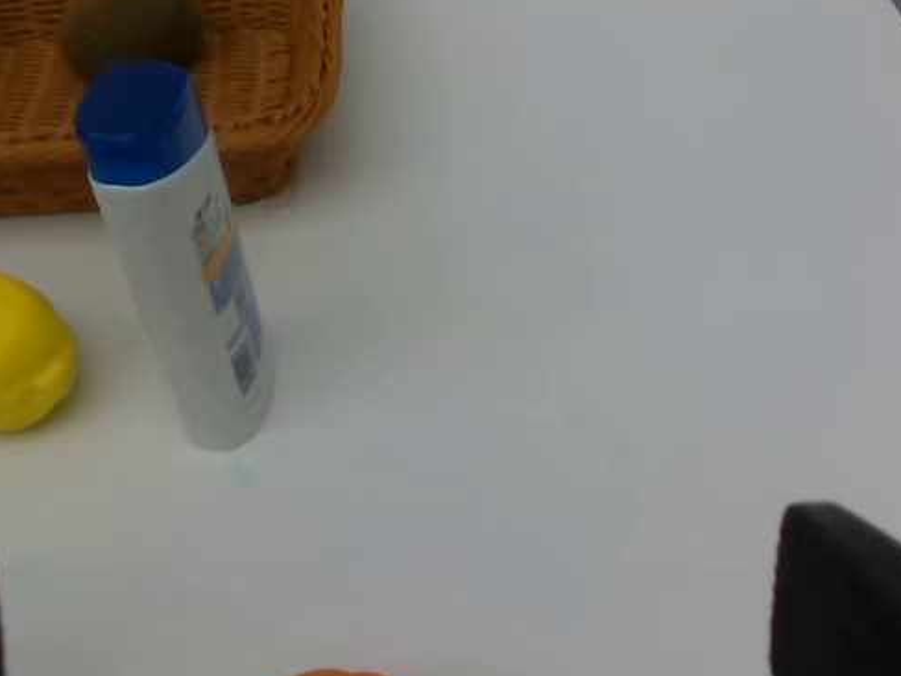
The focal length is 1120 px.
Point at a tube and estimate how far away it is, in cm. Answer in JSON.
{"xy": [174, 253], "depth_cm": 37.9}
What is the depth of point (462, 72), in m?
0.620
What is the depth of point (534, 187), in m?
0.555
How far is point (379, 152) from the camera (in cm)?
58.2
